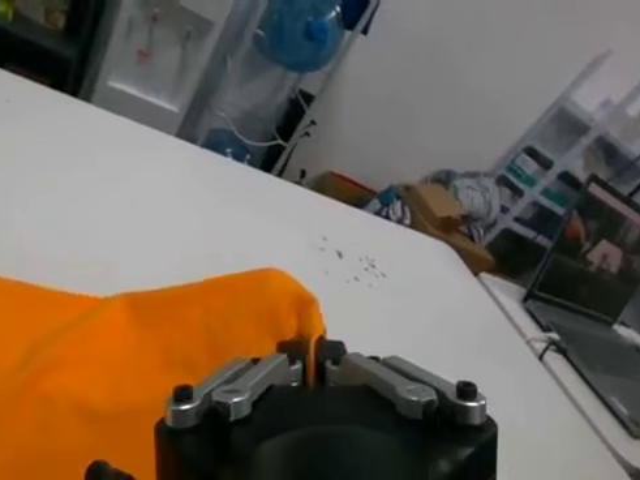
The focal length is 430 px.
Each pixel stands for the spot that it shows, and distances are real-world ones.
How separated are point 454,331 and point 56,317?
474 millimetres

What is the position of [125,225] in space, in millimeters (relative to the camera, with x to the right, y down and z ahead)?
(-173, -13, 368)

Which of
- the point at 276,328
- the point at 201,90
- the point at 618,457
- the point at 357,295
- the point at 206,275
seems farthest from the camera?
the point at 201,90

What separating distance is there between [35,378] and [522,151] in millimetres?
2610

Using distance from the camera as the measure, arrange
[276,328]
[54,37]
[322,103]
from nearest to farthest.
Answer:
[276,328] < [54,37] < [322,103]

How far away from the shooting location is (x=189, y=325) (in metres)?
0.258

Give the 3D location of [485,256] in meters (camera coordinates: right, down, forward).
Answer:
(0.861, 0.086, 2.304)

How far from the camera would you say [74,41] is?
1423mm

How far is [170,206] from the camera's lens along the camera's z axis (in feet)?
1.401

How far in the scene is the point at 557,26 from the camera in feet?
6.985

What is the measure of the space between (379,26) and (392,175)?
2.568ft

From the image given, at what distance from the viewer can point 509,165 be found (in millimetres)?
2460

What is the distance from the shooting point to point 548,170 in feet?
7.920

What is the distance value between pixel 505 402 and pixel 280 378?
1.347ft

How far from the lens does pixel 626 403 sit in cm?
67.8

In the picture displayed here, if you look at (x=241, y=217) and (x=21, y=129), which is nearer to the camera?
(x=21, y=129)

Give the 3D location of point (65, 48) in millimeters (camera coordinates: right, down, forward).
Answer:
(-842, -631, 1355)

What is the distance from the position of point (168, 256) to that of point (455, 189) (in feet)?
7.277

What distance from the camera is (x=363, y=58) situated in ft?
6.390

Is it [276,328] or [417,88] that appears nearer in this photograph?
[276,328]

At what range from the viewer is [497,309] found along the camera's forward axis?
0.725 metres

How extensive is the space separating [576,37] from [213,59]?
1.784 metres
